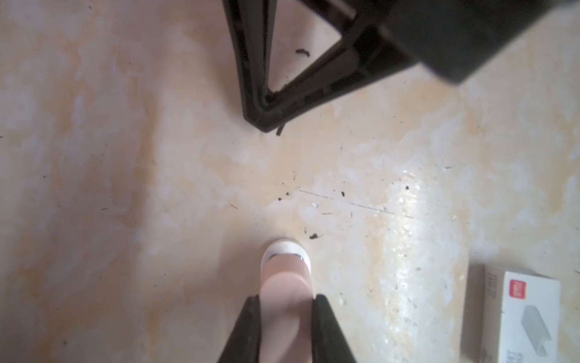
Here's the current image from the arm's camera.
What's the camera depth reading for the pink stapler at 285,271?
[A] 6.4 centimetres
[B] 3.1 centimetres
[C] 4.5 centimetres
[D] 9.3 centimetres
D
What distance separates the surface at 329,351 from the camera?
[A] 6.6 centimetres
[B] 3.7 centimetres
A
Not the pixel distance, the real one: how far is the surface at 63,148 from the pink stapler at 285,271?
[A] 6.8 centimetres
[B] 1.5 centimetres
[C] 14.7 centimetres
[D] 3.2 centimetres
C
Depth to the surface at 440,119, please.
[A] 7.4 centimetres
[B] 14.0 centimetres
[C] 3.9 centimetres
B
